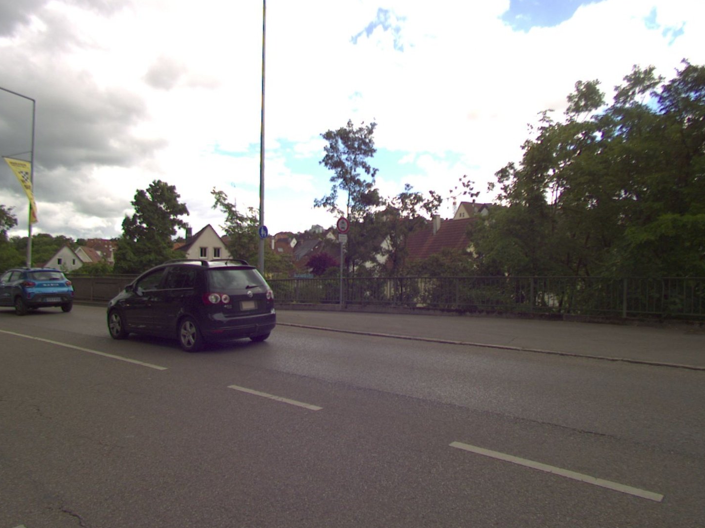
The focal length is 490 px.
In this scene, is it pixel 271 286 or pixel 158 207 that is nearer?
pixel 271 286

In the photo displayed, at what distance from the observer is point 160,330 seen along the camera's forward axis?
8.76 meters

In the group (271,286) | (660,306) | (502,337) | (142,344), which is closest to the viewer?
(271,286)

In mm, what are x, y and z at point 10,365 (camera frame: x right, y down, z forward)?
(-5323, 1535, 7481)

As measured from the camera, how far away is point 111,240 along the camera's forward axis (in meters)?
29.0

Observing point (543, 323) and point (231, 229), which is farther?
point (231, 229)

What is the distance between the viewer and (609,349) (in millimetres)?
8079

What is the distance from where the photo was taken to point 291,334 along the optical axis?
25.8 feet

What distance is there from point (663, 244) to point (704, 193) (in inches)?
81.0

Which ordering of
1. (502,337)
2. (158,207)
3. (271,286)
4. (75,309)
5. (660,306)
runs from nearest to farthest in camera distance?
(271,286), (502,337), (660,306), (75,309), (158,207)

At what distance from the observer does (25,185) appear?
25050 millimetres

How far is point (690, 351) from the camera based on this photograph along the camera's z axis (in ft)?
26.7

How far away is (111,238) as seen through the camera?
29321mm

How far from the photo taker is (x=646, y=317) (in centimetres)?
1214

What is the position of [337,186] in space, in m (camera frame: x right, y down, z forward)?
(-0.71, -3.46, 22.31)

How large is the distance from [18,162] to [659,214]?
2868 centimetres

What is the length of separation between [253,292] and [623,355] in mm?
5725

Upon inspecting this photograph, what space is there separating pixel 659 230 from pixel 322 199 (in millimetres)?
13573

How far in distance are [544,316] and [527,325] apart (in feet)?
5.70

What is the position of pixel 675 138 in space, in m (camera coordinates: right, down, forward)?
(9.05, -3.42, 13.95)

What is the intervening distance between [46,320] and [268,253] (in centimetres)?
1808

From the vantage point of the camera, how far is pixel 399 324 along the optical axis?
12436 mm

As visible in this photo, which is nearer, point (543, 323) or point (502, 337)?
point (502, 337)
